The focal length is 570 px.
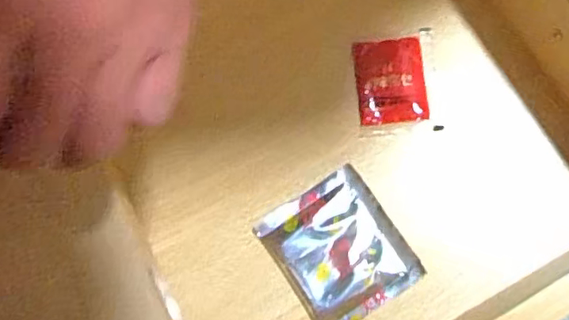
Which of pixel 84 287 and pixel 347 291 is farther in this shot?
pixel 347 291

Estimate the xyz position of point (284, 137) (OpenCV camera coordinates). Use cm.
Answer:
(0.1, -1.6, 41.0)

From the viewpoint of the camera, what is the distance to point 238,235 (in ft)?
1.308

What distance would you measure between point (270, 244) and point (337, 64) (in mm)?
138

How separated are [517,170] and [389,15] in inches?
5.88

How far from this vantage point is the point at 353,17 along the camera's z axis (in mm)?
424

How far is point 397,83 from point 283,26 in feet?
0.322

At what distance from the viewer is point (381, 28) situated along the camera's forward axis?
1.367ft

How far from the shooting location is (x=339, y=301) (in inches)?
14.77

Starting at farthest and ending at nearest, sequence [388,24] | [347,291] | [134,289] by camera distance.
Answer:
[388,24]
[347,291]
[134,289]

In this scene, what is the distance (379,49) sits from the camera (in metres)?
0.411

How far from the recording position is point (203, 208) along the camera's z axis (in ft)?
1.326

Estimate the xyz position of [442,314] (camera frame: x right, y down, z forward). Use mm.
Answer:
(103, 100, 371)

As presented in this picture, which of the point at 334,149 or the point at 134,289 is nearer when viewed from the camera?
the point at 134,289

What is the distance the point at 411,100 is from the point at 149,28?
245 millimetres

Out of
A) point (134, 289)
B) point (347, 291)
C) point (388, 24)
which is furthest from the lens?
point (388, 24)

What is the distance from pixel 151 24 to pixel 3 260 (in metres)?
0.142

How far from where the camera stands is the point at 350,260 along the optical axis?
0.382 meters

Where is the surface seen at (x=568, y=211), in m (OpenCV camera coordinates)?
(0.195, 0.035, 0.383)

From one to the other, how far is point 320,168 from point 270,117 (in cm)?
5.3

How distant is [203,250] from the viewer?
398mm

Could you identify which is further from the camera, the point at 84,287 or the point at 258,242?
the point at 258,242

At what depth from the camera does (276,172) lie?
0.405 meters
